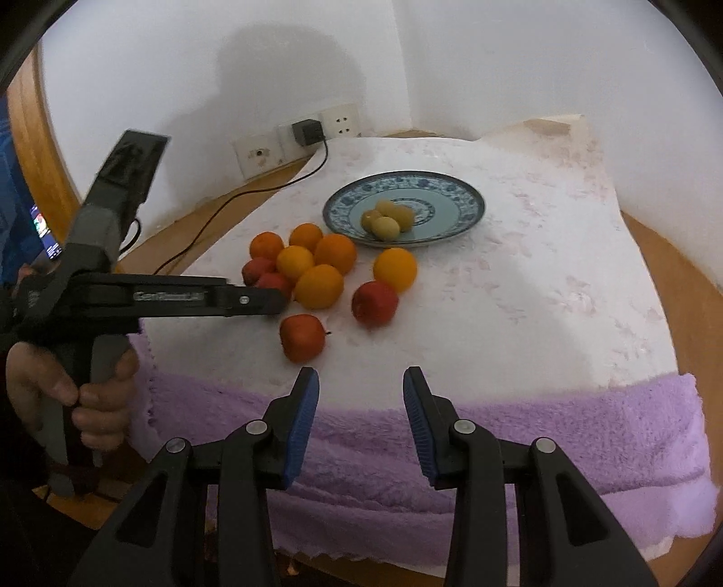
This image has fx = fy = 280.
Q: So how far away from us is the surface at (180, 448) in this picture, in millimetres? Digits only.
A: 62
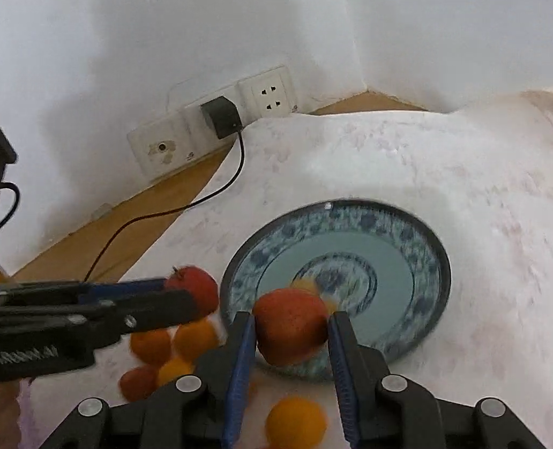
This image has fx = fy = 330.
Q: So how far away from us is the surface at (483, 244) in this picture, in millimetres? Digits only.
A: 238
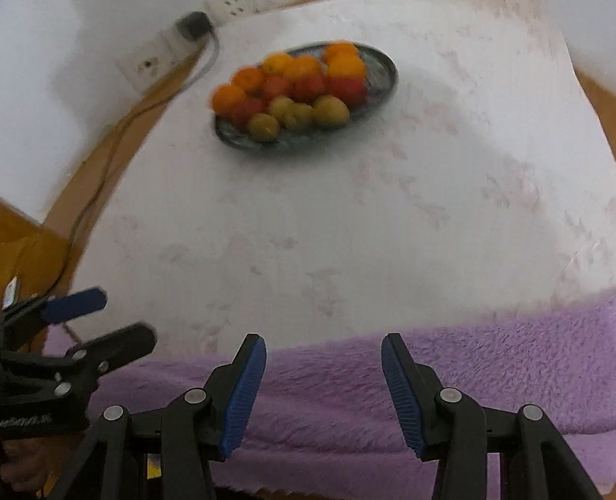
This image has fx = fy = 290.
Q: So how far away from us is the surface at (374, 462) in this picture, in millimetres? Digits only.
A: 104
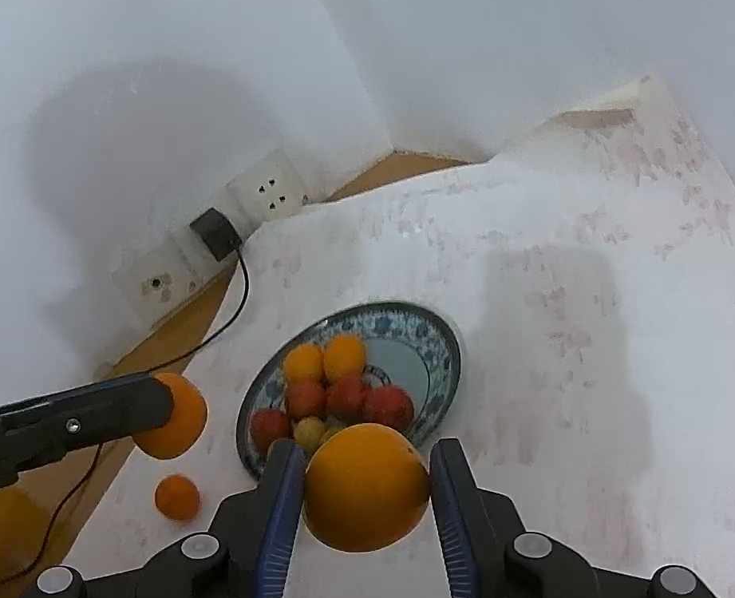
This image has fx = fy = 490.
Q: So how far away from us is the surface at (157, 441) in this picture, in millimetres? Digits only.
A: 172
